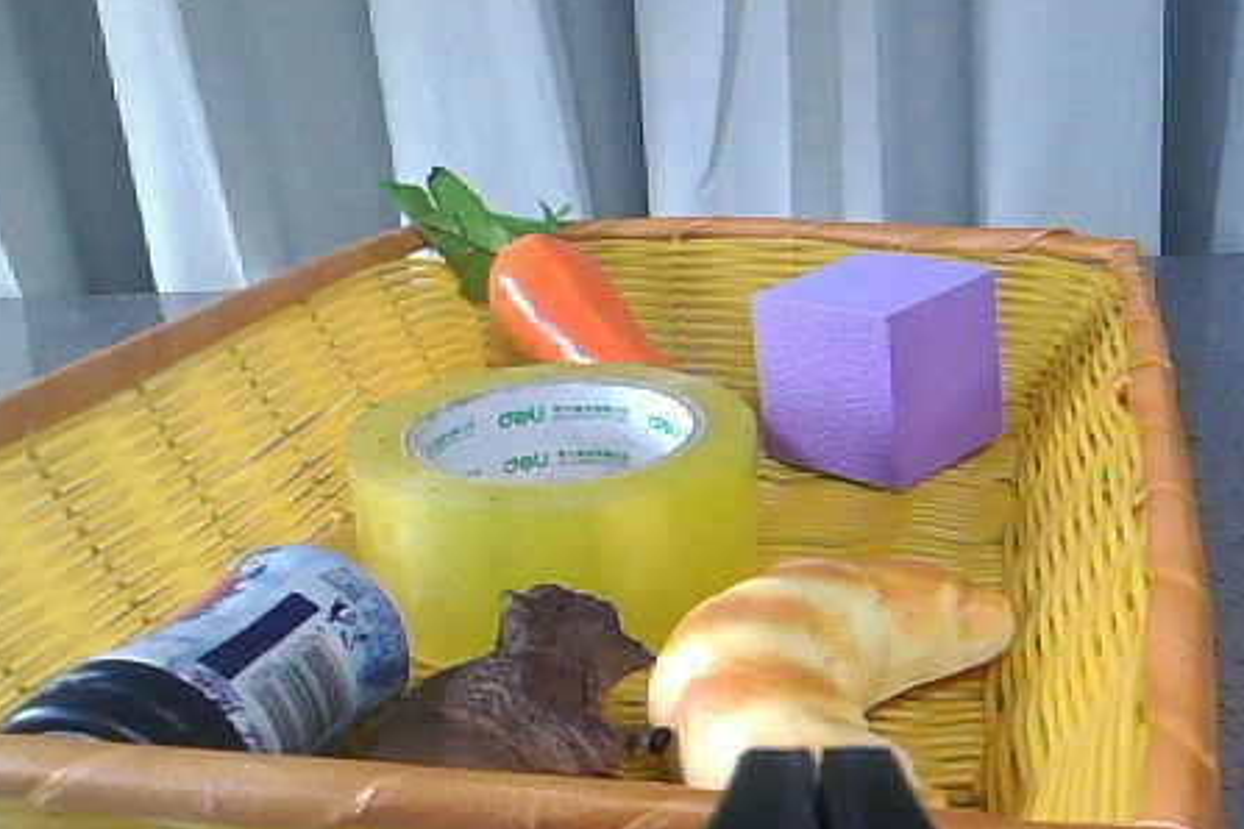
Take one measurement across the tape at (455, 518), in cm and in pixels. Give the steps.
Physical size: about 10.1 cm
Opposite edges: (358, 527), (751, 492)
Size in pixels = sqrt((751 - 358)^2 + (527 - 492)^2) = 395 px
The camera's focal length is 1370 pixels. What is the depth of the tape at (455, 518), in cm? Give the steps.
Distance from the camera = focal length * physical size / size in pixels = 1370 * 10.1 / 395 = 35.0 cm
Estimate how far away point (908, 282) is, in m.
0.450
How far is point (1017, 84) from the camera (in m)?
0.705
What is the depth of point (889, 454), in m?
0.441
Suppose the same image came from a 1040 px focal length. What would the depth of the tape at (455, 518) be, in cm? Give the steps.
Distance from the camera = focal length * physical size / size in pixels = 1040 * 10.1 / 395 = 26.6 cm
